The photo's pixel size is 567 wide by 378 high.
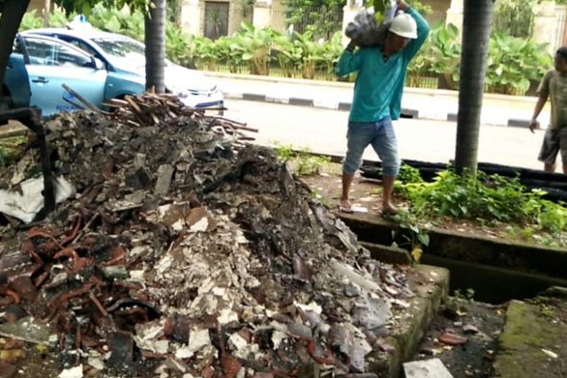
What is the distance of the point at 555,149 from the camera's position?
25.4ft

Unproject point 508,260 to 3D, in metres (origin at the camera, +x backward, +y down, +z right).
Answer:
(-5.21, 0.56, 1.75)

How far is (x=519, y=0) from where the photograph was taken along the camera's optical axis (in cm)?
1917

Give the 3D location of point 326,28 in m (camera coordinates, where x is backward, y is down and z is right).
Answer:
(-20.82, -5.10, 1.36)

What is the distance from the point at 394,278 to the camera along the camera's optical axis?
4459 millimetres

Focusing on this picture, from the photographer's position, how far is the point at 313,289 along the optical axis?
12.3 feet

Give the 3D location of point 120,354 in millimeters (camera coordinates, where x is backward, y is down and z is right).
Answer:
(-3095, 787, -775)

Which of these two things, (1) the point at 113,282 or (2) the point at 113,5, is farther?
(2) the point at 113,5

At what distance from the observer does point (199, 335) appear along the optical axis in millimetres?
3204

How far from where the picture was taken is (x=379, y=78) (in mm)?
5552

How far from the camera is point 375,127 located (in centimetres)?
566

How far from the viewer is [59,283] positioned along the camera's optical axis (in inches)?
139

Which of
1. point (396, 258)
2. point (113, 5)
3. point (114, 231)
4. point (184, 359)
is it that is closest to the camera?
point (184, 359)

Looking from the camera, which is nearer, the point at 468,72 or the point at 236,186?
the point at 236,186

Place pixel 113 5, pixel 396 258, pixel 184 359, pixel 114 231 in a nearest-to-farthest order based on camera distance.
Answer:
1. pixel 184 359
2. pixel 114 231
3. pixel 396 258
4. pixel 113 5

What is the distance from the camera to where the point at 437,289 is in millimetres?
4526

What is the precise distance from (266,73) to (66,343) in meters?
17.9

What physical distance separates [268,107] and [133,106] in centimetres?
1126

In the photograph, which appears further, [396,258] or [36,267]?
[396,258]

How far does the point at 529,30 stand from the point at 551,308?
16727mm

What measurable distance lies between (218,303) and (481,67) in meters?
3.77

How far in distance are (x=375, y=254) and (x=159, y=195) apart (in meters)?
1.72

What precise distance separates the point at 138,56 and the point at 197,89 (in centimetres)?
134
